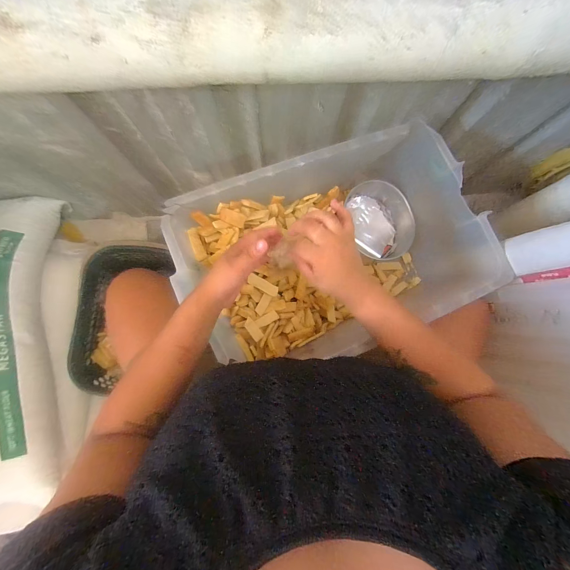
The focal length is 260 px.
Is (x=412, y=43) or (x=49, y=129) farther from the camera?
(x=49, y=129)

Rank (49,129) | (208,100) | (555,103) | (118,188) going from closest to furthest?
1. (208,100)
2. (49,129)
3. (555,103)
4. (118,188)

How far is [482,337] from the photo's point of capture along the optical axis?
0.461 metres

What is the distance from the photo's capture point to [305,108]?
16.96 inches

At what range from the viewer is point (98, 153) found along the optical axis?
0.508m

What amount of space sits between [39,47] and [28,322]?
0.591m

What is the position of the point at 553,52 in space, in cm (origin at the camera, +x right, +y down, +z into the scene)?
(29.4, -25.4, 28.0)

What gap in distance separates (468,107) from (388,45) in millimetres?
297

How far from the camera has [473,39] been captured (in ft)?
0.853

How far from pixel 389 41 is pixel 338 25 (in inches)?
2.10

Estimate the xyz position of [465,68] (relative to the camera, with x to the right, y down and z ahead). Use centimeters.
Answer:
(19.7, -23.7, 28.0)

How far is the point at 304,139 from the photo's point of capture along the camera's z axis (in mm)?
508

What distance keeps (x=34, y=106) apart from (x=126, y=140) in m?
0.126

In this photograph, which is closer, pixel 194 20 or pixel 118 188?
pixel 194 20

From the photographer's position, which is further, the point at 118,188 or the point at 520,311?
the point at 118,188

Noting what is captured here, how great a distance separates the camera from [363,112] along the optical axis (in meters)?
0.449

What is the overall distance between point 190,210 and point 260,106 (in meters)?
0.201

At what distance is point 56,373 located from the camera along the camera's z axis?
63.4cm

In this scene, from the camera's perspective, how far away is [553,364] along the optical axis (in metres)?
0.381

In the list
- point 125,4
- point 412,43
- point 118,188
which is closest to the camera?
point 125,4

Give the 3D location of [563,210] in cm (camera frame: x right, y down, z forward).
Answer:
(65.6, -17.5, 60.3)

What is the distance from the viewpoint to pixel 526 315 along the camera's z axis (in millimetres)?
393

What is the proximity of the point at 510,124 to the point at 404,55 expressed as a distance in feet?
1.435
